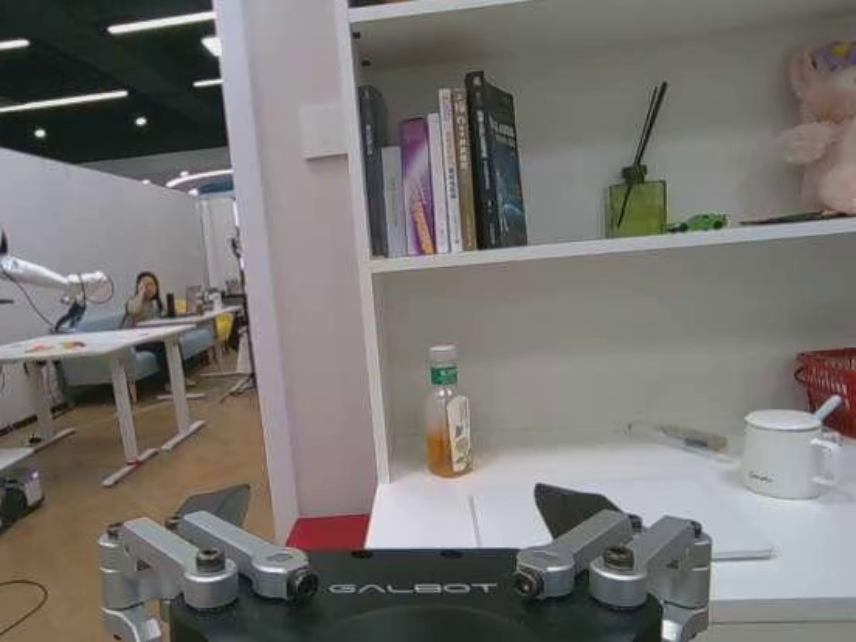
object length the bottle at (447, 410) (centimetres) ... 20
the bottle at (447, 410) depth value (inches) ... 36
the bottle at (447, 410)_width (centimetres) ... 6
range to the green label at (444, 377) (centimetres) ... 93
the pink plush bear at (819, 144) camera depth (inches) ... 36
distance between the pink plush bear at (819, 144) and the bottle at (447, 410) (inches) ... 27
